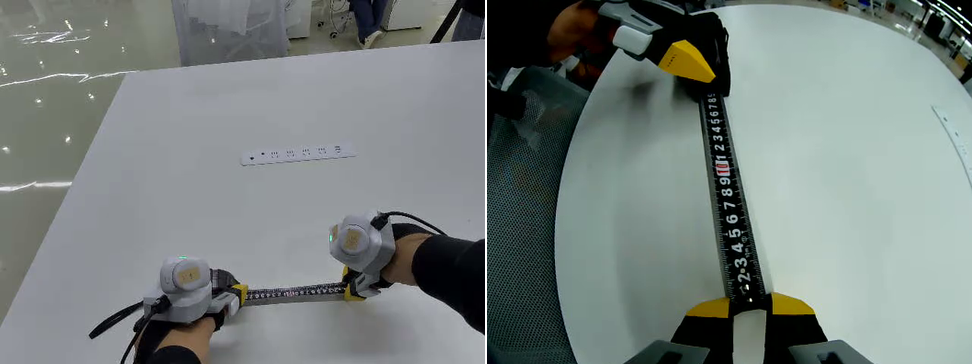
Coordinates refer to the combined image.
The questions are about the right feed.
The distance between the lens and the case at 710,44 is 6 in.
Seen from the camera, point 637,214 lies at a depth of 6 in.
Of the pair the blade at 728,213 and point 859,150, the one farther out is point 859,150.
